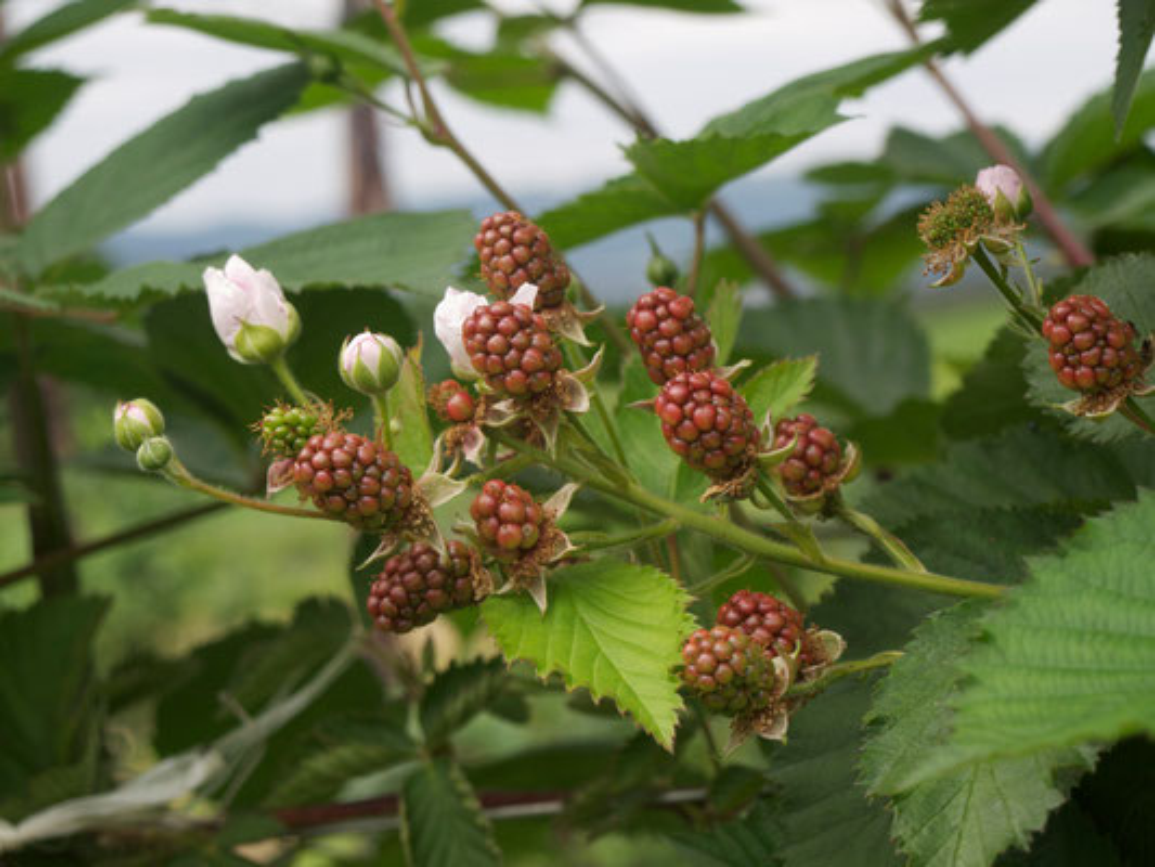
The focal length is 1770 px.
Prompt: Grasp planning: width of the cluster of berries on stalk near column 755, row 662, in cm?
Response: 2.4 cm

Prompt: Which is nearer to the camera, would you say: the stem near column 755, row 540 or the serrated leaf near column 326, row 259?
Response: The stem

Prompt: How wide is the stem near column 755, row 540 where the fingers would close on it, in cm?
Response: 0.3 cm

